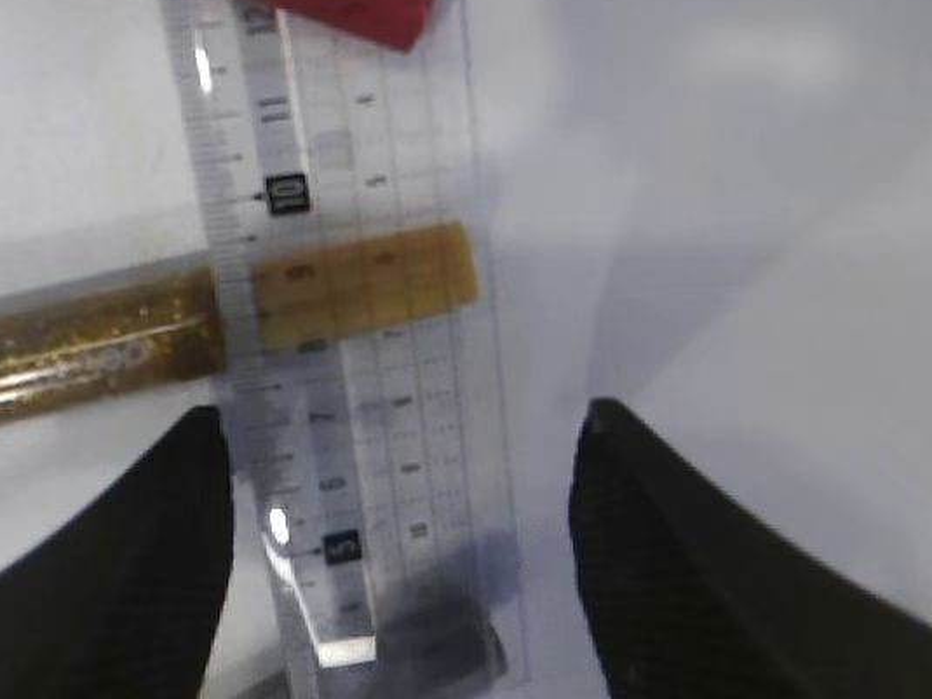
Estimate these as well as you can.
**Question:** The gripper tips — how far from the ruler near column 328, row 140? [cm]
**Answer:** ~4.1 centimetres

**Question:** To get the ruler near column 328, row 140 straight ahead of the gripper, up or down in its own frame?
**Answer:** up

